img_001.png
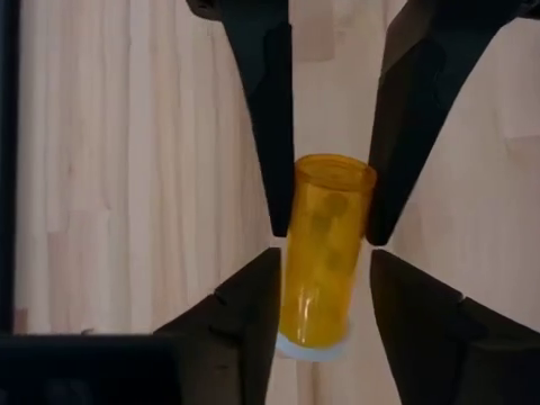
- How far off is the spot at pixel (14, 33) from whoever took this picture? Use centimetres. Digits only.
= 41.8
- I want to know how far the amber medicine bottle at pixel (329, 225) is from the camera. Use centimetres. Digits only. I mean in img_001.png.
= 9.6
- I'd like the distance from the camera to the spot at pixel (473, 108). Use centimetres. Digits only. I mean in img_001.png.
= 29.8
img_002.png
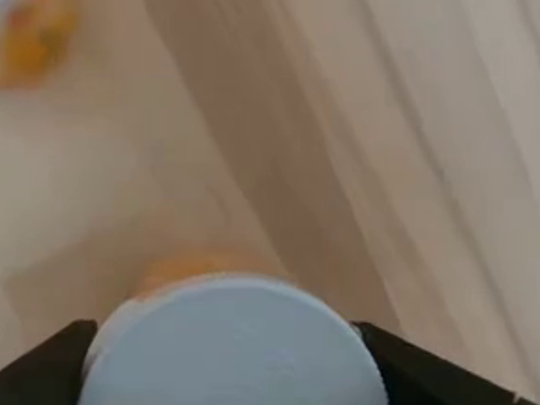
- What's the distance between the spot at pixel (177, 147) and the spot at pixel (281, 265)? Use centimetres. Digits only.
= 4.7
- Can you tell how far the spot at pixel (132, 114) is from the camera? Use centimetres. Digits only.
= 17.4
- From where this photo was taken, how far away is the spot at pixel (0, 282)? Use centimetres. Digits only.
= 16.8
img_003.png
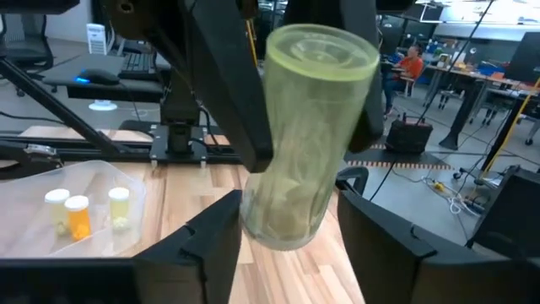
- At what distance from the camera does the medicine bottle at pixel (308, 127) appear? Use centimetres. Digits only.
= 6.3
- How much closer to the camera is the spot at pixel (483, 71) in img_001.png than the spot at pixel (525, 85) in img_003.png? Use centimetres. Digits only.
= 235.9
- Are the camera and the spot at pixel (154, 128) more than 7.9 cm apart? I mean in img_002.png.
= yes
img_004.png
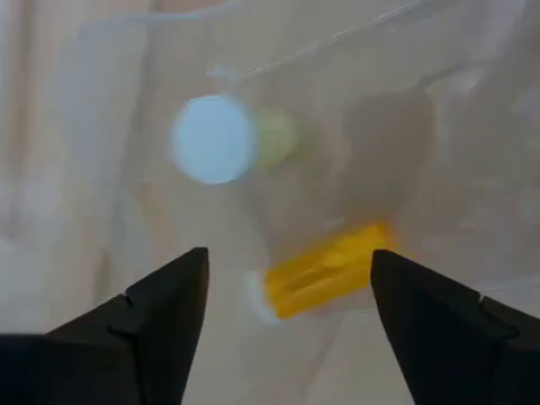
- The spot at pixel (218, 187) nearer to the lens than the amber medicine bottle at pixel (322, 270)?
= no
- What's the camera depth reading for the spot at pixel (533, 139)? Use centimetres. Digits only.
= 14.4
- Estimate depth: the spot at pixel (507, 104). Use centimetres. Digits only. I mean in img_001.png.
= 29.2
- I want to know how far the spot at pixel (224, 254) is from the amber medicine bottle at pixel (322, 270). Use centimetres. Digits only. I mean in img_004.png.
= 5.7
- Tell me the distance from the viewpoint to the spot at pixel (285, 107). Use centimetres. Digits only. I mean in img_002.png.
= 18.2
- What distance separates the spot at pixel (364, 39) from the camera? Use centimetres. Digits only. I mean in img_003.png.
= 7.8
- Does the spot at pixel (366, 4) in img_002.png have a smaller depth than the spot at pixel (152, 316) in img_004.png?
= no
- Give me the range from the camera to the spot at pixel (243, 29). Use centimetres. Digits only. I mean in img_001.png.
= 8.3
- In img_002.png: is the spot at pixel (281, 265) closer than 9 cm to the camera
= no
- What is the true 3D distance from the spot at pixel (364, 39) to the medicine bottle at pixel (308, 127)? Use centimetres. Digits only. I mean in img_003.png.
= 3.5
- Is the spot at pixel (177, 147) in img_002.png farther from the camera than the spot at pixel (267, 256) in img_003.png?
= no
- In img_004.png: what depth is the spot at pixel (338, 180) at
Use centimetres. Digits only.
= 16.8
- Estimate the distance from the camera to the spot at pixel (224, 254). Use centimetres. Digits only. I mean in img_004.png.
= 19.2
